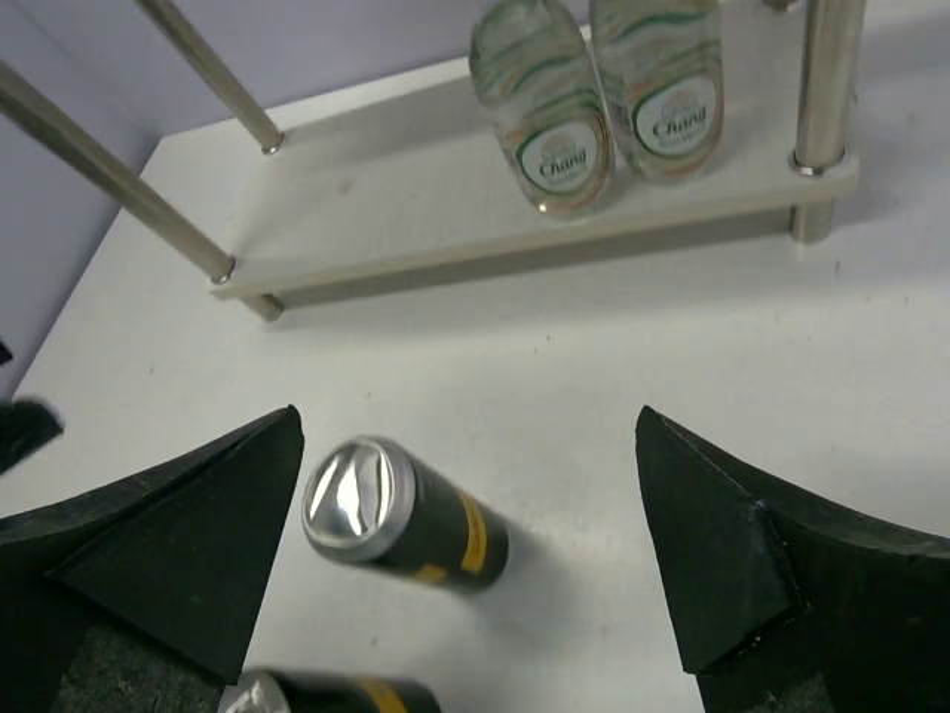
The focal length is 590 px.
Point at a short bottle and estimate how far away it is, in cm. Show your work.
Position in the image: (529, 60)
Edge pixels: (493, 123), (597, 88)
Size in pixels = √((597 − 493)² + (123 − 88)²) = 110 px
True size ≈ 6.0 cm
Distance = focal length × true size ÷ size in pixels = 590 × 6.0 ÷ 110 = 32.2 cm
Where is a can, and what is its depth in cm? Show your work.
Position in the image: (380, 511)
Edge pixels: (393, 574), (421, 461)
Size in pixels = √((421 − 393)² + (574 − 461)²) = 116 px
True size ≈ 5.1 cm
Distance = focal length × true size ÷ size in pixels = 590 × 5.1 ÷ 116 = 25.9 cm
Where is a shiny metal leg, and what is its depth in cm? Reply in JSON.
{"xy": [836, 21], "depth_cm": 26.2}
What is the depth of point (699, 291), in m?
0.399
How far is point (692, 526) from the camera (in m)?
0.106
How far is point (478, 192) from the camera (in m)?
0.436
